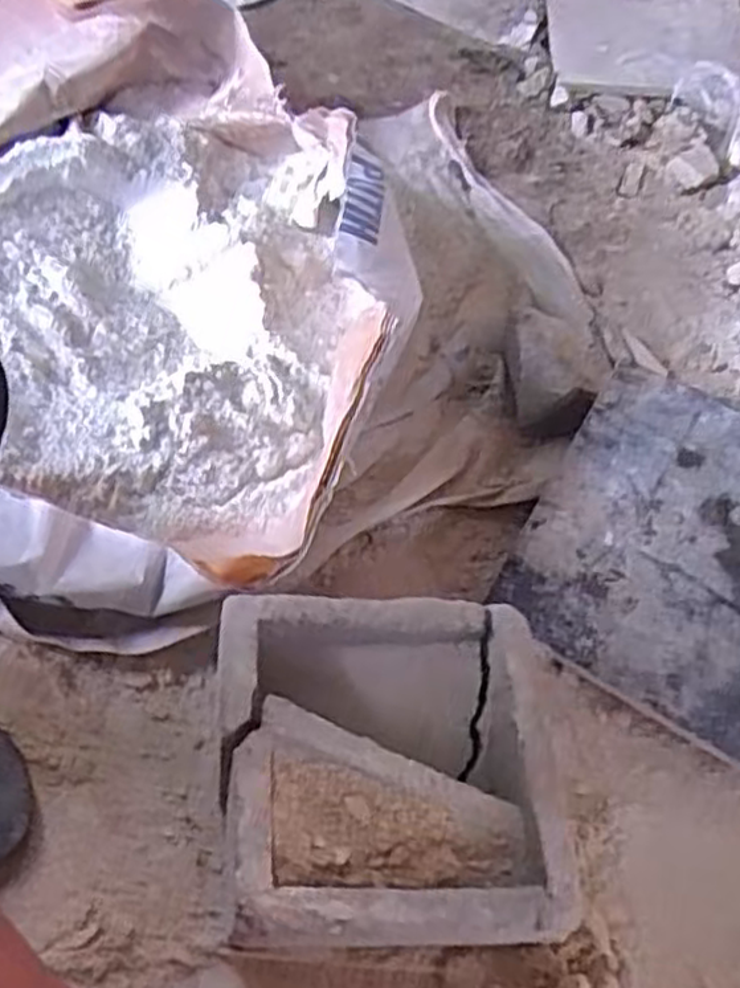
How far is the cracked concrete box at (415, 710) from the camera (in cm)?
57.3
